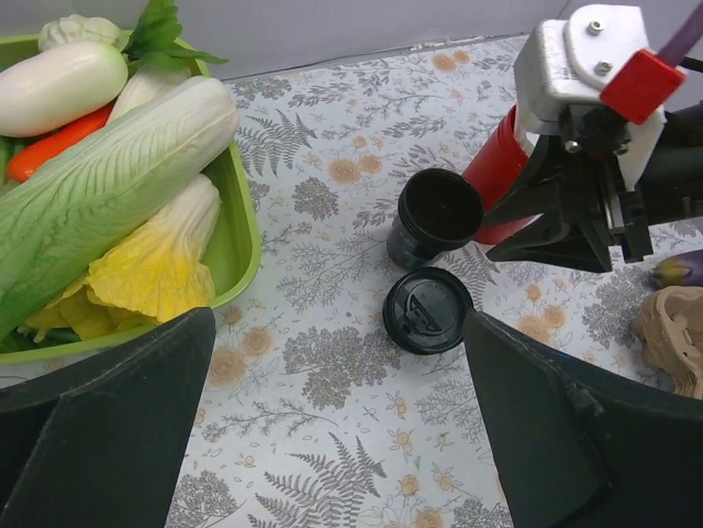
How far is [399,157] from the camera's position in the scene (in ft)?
1.964

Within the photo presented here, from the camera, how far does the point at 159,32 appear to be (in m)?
0.421

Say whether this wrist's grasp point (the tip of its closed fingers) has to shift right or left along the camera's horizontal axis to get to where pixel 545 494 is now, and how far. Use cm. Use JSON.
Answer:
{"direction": "right", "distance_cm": 4.5}

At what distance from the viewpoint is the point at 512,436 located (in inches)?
4.29

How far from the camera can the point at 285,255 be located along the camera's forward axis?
1.655ft

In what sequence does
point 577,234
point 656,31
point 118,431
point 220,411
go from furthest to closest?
point 656,31 > point 220,411 > point 577,234 > point 118,431

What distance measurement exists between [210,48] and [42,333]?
40.3cm

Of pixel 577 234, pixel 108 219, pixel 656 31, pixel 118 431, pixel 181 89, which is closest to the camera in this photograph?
pixel 118 431

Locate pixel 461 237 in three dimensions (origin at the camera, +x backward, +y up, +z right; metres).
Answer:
(-0.438, 0.031, 0.121)

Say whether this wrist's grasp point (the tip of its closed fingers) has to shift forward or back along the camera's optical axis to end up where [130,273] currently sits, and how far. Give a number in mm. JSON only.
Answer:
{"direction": "forward", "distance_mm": 177}

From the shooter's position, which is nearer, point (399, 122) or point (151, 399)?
point (151, 399)

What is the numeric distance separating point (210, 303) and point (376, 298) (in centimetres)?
19.9

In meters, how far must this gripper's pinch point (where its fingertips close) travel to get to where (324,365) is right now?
0.325

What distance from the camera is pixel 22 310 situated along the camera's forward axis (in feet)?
1.018

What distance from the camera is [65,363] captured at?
0.413m

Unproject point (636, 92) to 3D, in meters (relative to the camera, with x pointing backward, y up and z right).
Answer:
(-0.146, 0.060, 0.101)

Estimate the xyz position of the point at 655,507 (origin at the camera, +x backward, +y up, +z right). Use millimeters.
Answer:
(-63, -35, 46)

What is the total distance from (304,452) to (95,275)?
0.252 meters

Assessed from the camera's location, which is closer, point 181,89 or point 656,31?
point 181,89

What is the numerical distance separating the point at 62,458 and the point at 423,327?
1.363ft

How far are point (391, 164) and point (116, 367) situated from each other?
53.8cm

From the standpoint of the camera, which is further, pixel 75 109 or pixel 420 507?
pixel 420 507

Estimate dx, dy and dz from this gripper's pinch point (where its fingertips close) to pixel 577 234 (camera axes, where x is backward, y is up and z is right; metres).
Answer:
(-0.110, 0.038, 0.144)

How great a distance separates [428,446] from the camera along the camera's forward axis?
0.450 metres

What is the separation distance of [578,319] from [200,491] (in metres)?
0.483

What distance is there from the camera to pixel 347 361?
0.469 metres

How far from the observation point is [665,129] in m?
0.211
